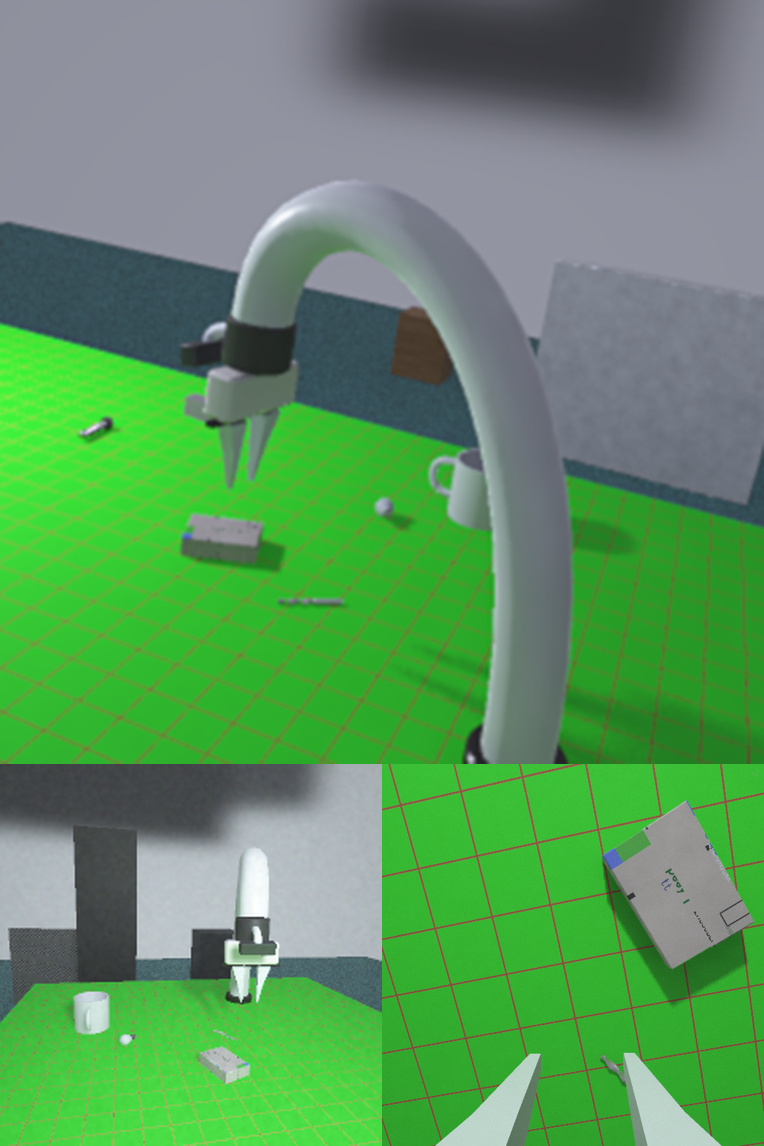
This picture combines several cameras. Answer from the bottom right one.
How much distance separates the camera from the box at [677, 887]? 0.208 meters
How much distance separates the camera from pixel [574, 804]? 0.227 meters
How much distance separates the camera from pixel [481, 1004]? 0.257 meters
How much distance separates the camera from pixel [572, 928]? 0.241 meters
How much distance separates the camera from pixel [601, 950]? 0.242 meters
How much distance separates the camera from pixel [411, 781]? 0.232 meters
